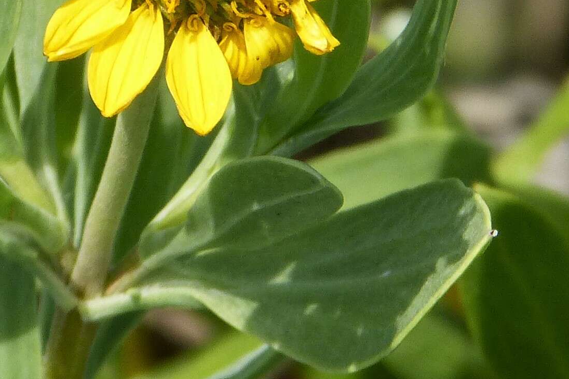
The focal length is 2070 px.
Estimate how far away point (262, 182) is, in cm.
11.4
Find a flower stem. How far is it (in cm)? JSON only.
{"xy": [94, 270], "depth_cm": 12.6}
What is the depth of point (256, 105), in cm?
12.3
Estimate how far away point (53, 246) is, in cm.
12.7
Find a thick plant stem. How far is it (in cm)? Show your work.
Pixel: (114, 194)
Endpoints: (81, 294), (153, 80)
Size in the image = √((153 - 81)² + (294 - 80)²) = 226 px
Physical size ≈ 1.3 cm
Distance = focal length · physical size / size in the image = 2070 · 1.3 / 226 = 11.9 cm
